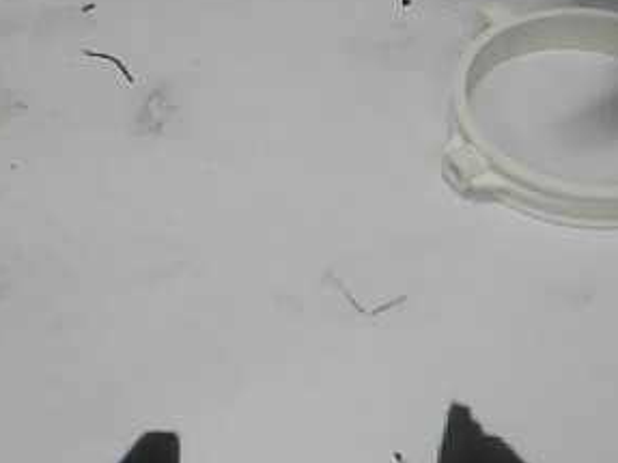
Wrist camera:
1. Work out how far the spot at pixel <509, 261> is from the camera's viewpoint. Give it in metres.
0.429 metres
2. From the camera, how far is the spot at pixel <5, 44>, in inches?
20.6 inches
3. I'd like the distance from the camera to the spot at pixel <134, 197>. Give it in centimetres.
45.7 centimetres
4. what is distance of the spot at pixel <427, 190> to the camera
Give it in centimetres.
45.6 centimetres
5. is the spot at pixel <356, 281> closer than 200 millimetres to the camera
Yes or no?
no
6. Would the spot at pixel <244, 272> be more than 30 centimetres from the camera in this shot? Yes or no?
yes
